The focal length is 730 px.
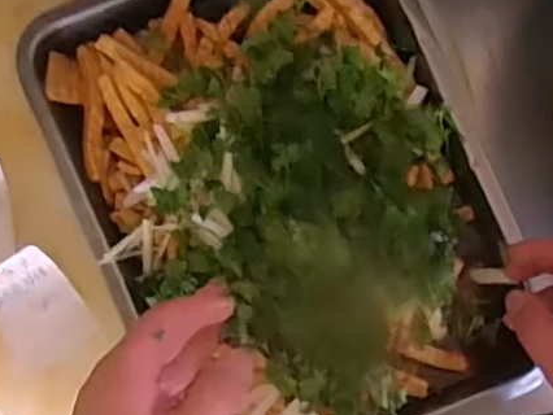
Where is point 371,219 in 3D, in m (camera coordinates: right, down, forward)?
(0.063, 0.008, 0.486)

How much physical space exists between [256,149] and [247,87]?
0.045 m

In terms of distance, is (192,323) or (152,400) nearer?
(152,400)

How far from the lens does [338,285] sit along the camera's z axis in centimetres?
48.5

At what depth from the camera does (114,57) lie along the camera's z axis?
550 mm

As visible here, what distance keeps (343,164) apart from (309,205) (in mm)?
56

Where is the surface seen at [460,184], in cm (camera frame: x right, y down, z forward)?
(13.7, -1.7, 54.7)

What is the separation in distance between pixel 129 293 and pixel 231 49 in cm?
18.8

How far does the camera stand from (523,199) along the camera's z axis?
68.2 centimetres

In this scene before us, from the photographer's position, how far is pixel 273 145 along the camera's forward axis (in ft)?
1.579

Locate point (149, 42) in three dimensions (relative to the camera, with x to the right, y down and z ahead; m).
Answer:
(-0.093, -0.121, 0.559)

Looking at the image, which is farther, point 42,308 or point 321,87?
point 42,308

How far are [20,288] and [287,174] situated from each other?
0.244 meters

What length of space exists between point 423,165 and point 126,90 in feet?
0.738

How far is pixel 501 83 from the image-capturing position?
0.680m

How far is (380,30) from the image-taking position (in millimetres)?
558

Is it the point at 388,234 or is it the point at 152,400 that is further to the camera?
the point at 388,234

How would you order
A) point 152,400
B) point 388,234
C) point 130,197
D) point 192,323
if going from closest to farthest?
point 152,400, point 192,323, point 388,234, point 130,197

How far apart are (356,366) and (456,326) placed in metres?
0.102

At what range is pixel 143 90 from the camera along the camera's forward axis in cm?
54.3

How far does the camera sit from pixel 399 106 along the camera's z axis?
0.525 meters

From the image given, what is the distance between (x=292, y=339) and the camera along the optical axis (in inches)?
19.70

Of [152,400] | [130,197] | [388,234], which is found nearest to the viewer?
[152,400]
